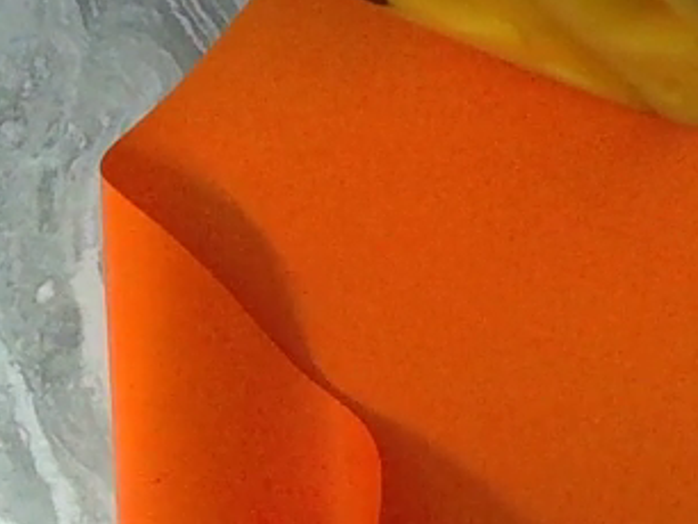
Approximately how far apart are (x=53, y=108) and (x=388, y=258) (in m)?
0.055

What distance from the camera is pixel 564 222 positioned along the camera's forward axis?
10.1 cm

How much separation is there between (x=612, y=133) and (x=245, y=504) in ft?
0.193

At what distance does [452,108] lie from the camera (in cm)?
10.8

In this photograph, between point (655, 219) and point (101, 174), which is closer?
point (655, 219)

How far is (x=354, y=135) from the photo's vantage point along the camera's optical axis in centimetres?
11.1

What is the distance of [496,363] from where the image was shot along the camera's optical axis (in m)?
0.098

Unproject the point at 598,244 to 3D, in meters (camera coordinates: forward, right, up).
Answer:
(0.099, 0.028, 0.002)

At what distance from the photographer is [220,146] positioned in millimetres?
115

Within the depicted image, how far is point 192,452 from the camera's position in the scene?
10.1cm

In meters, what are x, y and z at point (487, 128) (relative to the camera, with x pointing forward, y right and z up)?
(0.106, 0.016, 0.015)

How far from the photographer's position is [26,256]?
120mm

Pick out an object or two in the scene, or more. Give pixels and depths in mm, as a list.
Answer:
- sheet [658,383]: 93 mm

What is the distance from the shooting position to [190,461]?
101 millimetres

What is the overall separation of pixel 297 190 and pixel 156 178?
0.019 m

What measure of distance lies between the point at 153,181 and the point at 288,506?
0.045 metres
